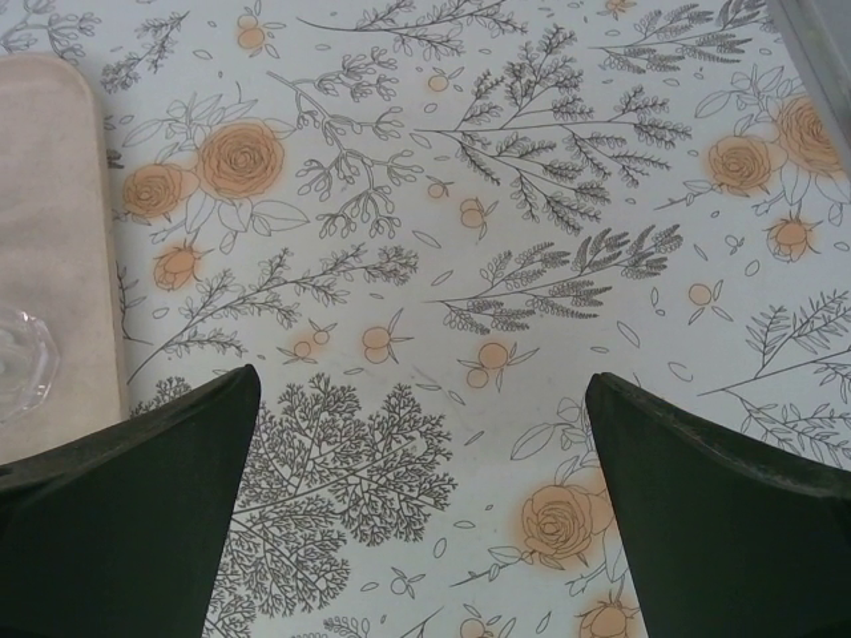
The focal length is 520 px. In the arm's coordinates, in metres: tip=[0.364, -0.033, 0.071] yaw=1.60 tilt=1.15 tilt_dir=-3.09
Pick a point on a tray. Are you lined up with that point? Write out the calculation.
Tray: at (52, 254)
Going straight down, the gripper lands at: (430, 406)
Gap right in the image ≈ -0.161 m
Gap up in the image ≈ 0.063 m
Image right, in the arm's axes = (cos(yaw), sin(yaw)) = (cos(1.60), sin(1.60)) = (-0.029, 1.000)
Image up, in the arm's axes = (-sin(yaw), cos(yaw)) = (-1.000, -0.029)
Move = gap right × image right + gap up × image up = -0.161 × (-0.029, 1.000) + 0.063 × (-1.000, -0.029) = (-0.058, -0.163) m
Goal = tip + move = (0.364, -0.033) + (-0.058, -0.163) = (0.306, -0.196) m
Length of the move = √((-0.058)² + (-0.163)²) = 0.173 m
Lined up (within 0.02 m)? 0.173 ≥ 0.02, so no
